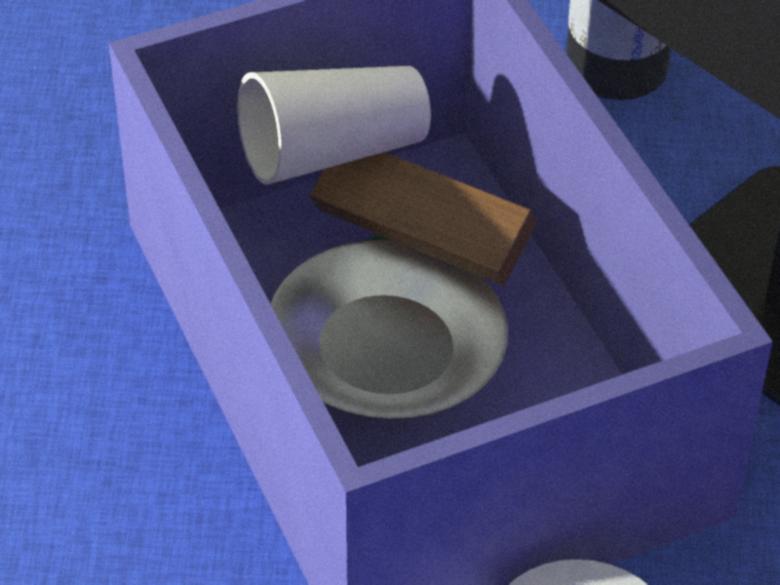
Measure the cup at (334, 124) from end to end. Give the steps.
Physical span ≈ 12.3 cm
Edge pixels: (239, 129), (429, 120)
Apparent span = √((429 - 239)² + (129 - 120)²) = 190 px
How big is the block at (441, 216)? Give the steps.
Physical span ≈ 14.3 cm
Edge pixels: (324, 169), (523, 250)
Apparent span = √((523 - 324)² + (250 - 169)²) = 215 px
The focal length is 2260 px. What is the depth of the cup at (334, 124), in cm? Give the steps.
Depth = focal length · physical span / apparent span = 2260 · 12.3 / 190 = 146.3 cm
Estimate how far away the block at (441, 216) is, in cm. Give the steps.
Depth = focal length · physical span / apparent span = 2260 · 14.3 / 215 = 150.3 cm
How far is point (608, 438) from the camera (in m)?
1.268
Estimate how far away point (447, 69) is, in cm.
155.4
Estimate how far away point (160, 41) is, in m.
1.425
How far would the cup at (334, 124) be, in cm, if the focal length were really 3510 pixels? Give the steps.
Depth = focal length · physical span / apparent span = 3510 · 12.3 / 190 = 227.2 cm
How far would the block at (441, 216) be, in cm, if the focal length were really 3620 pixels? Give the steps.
Depth = focal length · physical span / apparent span = 3620 · 14.3 / 215 = 240.8 cm
